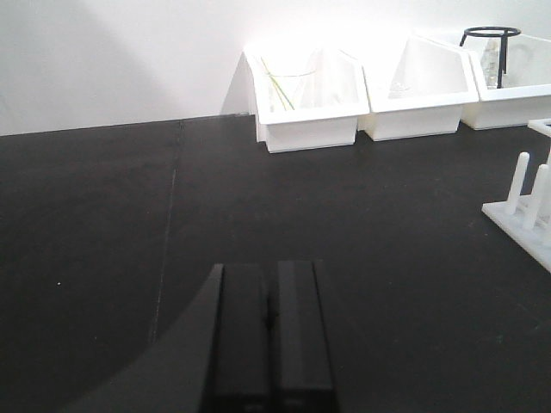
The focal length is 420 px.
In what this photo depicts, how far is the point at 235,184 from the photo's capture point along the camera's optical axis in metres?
0.550

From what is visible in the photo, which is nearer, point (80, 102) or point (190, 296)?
point (190, 296)

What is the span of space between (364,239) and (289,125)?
0.773ft

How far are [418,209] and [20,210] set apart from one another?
473mm

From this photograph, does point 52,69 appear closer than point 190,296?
No

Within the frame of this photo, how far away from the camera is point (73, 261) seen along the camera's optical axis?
0.424 m

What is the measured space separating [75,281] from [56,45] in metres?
0.494

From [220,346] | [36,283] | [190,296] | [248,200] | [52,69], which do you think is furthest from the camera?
[52,69]

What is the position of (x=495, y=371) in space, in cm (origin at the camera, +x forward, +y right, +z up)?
(28.5, 15.4, -12.3)

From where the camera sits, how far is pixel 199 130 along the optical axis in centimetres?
73.9

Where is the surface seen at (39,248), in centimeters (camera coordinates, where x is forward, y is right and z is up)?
(44.8, -23.8, -6.3)

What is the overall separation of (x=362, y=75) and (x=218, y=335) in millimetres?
573

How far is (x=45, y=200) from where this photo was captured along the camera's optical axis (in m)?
0.545

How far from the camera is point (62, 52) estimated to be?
72.7 centimetres

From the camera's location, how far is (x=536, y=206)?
394mm

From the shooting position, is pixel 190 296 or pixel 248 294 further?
pixel 190 296

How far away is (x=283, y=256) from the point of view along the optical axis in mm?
409

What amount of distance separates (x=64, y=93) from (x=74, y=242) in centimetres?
41.0

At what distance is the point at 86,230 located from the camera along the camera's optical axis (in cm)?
47.5

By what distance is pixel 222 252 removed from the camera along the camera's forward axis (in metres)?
0.421

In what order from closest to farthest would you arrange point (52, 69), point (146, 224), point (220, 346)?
point (220, 346), point (146, 224), point (52, 69)

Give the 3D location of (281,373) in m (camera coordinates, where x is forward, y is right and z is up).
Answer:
(0.074, 0.003, -0.032)

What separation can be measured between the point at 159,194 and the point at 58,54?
1.216 feet
